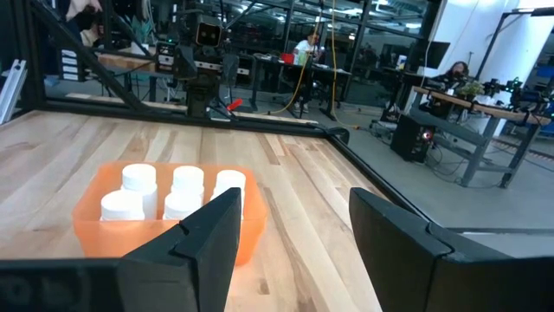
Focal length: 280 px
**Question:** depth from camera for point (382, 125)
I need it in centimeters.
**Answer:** 404.8

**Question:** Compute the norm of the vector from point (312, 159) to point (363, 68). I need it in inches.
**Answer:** 161.8

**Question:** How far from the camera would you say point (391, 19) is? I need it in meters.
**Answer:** 4.058

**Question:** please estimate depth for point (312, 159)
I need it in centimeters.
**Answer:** 65.7

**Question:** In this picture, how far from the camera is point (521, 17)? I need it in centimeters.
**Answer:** 328.7

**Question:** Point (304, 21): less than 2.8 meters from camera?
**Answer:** No.

